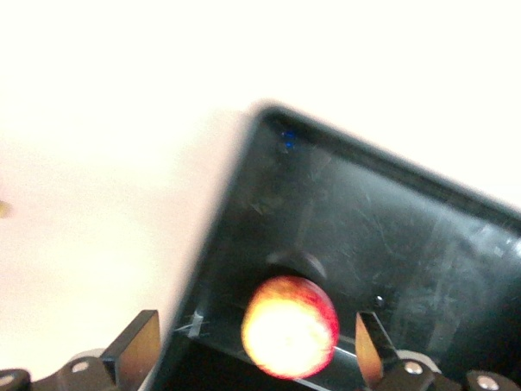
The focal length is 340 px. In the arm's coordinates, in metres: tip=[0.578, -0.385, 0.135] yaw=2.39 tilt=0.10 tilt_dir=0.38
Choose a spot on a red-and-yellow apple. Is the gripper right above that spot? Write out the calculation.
Red-and-yellow apple: pixel (289, 327)
Going straight down, the gripper lands at: (274, 245)
Offset right in the image ≈ 0.014 m
Offset up in the image ≈ -0.042 m
Image right, in the arm's axes = (cos(yaw), sin(yaw)) = (cos(2.39), sin(2.39)) = (-0.731, 0.683)
Image up, in the arm's axes = (-sin(yaw), cos(yaw)) = (-0.683, -0.731)
Move = offset right · image right + offset up · image up = 0.014 · (-0.731, 0.683) + (-0.042) · (-0.683, -0.731) = (0.018, 0.040) m
New position = tip + move = (0.578, -0.385) + (0.018, 0.040) = (0.596, -0.345) m
Length of the move = √(0.018² + 0.040²) = 0.044 m
Lined up (within 0.02 m)? 0.044 ≥ 0.02, so no
